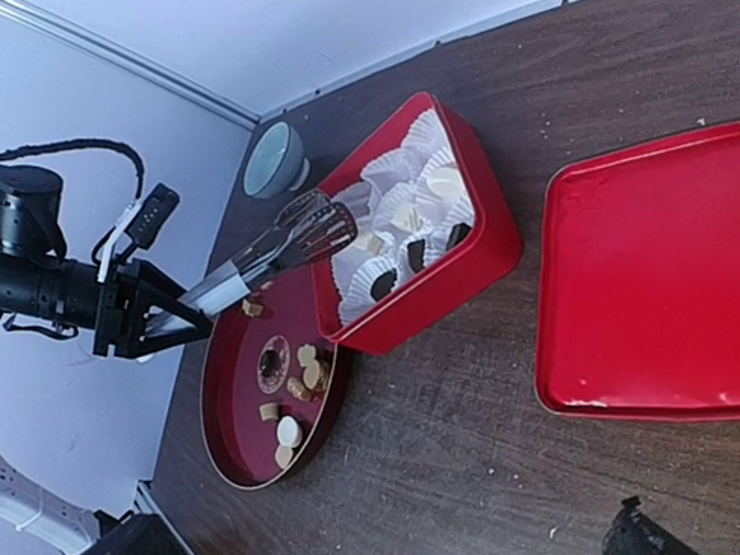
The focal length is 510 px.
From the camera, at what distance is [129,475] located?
32.13 inches

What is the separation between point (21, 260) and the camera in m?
0.350

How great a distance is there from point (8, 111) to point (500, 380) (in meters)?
0.849

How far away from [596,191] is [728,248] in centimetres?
11.1

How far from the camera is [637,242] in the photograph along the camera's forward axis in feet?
1.028

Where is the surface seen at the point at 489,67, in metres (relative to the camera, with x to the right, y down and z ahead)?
(0.121, -0.214, 0.483)

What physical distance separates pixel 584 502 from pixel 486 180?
249 mm

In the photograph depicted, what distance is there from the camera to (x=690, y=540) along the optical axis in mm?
225

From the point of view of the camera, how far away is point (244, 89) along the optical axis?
0.860 metres

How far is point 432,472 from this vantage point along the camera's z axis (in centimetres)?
38.4

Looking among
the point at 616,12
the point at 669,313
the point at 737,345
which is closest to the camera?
the point at 737,345

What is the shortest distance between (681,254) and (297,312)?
0.424m

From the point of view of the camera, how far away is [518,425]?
13.44 inches

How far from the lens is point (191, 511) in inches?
26.12

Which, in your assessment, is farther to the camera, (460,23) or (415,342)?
(460,23)

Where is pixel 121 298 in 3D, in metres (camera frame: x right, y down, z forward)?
(-0.204, 0.018, 0.390)

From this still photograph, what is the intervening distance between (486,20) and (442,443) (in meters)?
0.443

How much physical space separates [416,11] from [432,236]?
0.305 metres

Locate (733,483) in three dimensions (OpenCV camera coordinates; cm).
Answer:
(20.1, 11.5, 21.9)

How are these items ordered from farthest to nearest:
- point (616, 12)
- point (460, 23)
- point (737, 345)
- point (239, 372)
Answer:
point (239, 372), point (460, 23), point (616, 12), point (737, 345)

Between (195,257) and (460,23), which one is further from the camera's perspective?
(195,257)

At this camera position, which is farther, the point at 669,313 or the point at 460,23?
the point at 460,23

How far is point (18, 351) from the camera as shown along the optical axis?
0.706m
